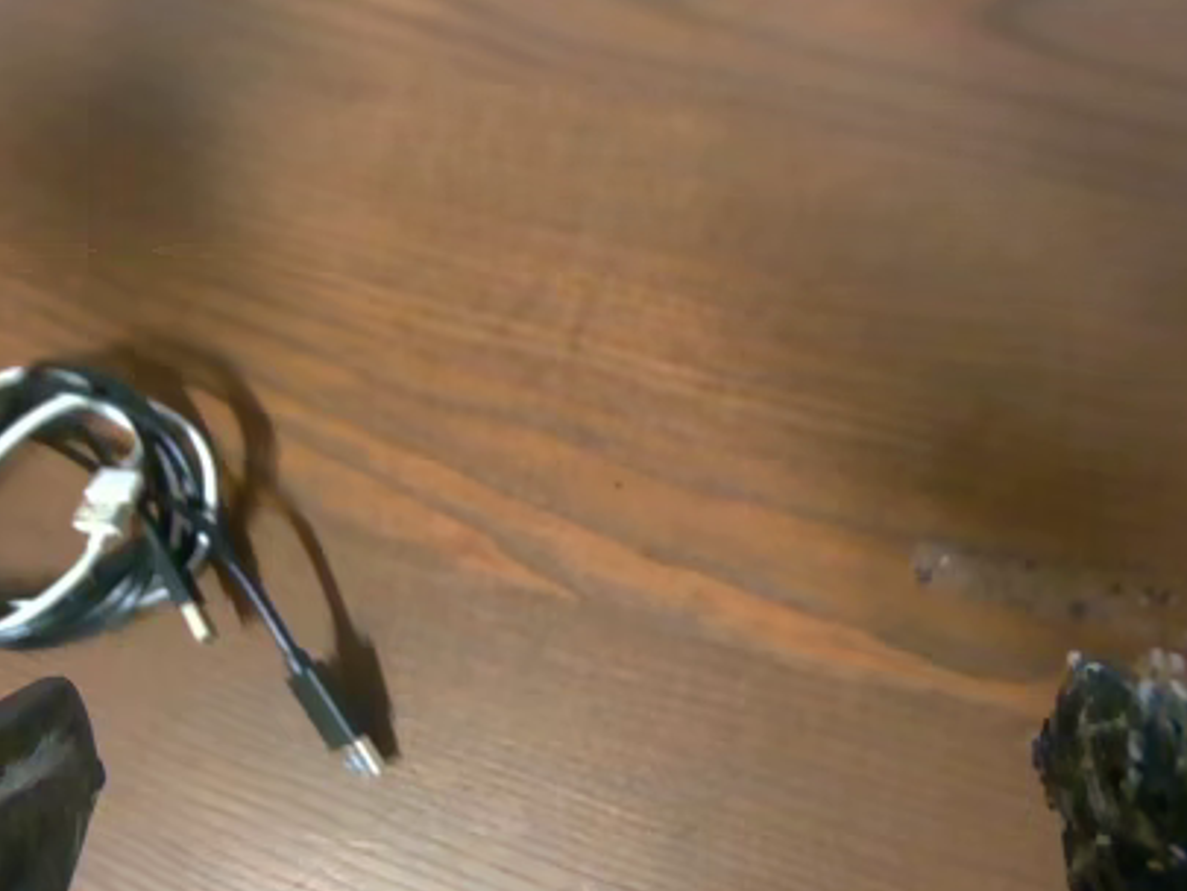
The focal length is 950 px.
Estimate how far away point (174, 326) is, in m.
0.369
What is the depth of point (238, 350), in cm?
36.1
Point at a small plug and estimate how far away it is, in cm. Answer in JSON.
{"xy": [344, 737], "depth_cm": 29.4}
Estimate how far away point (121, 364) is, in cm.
36.7
